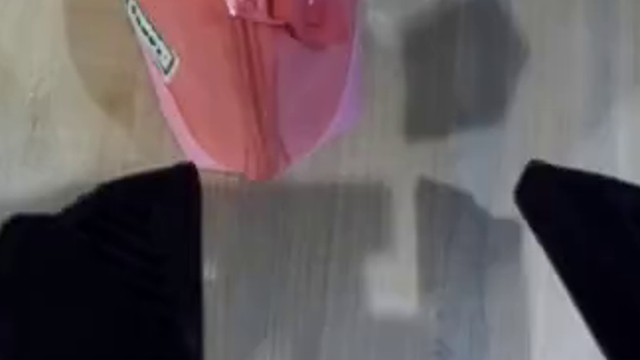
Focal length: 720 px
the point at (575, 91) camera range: 334 millimeters.
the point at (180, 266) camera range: 159 millimeters.
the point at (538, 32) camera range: 334 millimeters.
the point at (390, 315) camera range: 309 millimeters.
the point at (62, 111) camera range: 295 millimeters.
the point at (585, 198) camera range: 197 millimeters.
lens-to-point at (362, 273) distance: 309 millimeters.
